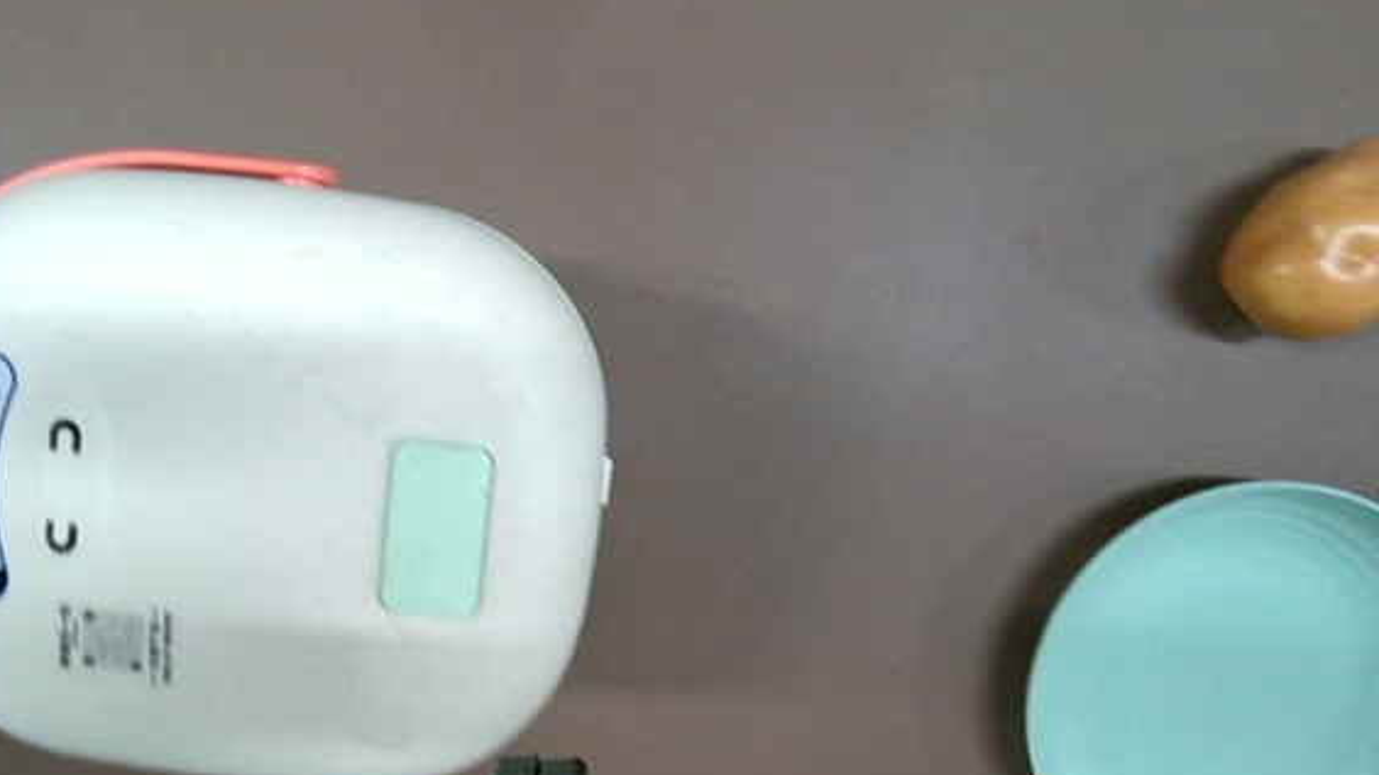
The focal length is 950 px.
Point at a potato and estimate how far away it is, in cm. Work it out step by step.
Position in the image: (1299, 262)
Edge pixels: (1299, 172), (1299, 338)
Size in the image = 338 - 172 = 166 px
True size ≈ 6.5 cm
Depth = focal length × true size / size in the image = 950 × 6.5 / 166 = 37.2 cm
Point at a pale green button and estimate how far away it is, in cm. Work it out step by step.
Position in the image: (441, 482)
Edge pixels: (429, 614), (445, 444)
Size in the image = √((445 - 429)² + (614 - 444)²) = 171 px
True size ≈ 4.4 cm
Depth = focal length × true size / size in the image = 950 × 4.4 / 171 = 24.4 cm
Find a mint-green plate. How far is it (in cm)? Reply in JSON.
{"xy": [1201, 702], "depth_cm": 42.2}
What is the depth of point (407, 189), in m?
0.402
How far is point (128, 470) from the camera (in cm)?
23.2
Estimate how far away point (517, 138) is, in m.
0.399
